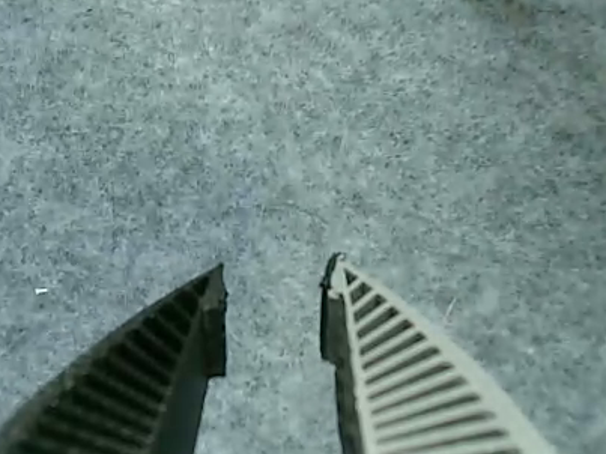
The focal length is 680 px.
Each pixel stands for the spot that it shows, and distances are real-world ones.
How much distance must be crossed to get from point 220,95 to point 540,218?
0.084 metres

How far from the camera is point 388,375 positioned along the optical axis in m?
0.100

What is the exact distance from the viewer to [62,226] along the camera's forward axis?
17.4 cm

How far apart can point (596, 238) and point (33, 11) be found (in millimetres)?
157

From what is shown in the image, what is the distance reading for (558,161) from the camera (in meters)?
0.162

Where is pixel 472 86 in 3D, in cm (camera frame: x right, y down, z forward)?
(4.1, -3.4, 16.7)

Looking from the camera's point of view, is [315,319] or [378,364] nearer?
[378,364]

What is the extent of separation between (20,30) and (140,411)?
0.440 feet

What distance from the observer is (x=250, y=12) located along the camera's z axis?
17.7 centimetres

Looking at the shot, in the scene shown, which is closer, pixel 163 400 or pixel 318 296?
pixel 163 400

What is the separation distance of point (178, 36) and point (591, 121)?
0.345 ft

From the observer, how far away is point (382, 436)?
8.9 centimetres

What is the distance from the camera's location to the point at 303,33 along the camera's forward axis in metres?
0.174

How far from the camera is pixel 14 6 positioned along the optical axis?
0.610 ft

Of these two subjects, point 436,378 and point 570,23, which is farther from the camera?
point 570,23

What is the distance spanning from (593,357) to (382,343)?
0.230ft

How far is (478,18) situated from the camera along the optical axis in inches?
6.65

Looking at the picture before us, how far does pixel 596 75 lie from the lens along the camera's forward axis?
16.3cm

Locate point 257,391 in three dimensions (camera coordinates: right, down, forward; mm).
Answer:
(-11, 39, 161)

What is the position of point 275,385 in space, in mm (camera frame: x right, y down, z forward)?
(-6, 37, 161)
